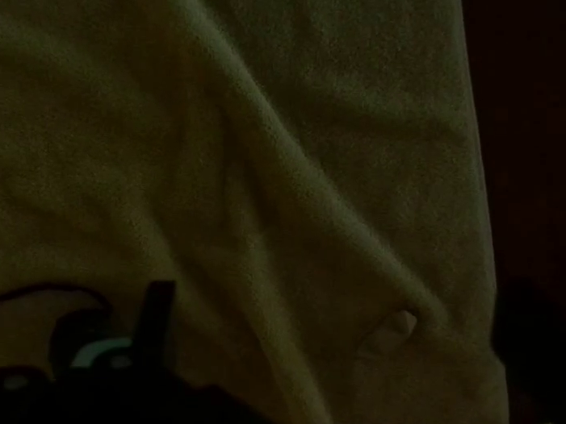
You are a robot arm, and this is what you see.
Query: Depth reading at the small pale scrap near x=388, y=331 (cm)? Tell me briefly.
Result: Depth: 57.8 cm.
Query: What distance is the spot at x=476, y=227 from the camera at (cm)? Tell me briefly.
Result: 57.2 cm, roughly.
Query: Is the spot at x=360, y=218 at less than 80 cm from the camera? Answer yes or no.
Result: yes
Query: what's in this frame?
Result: A very dim view of a yellowish-tan towel with a small pale tag-like piece on it, dark gripper parts at the lower left and a dark reddish area along the right.
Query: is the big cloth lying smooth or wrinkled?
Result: wrinkled, with long ridges
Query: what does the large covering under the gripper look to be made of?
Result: It looks like soft, fuzzy fabric, probably terry cloth.
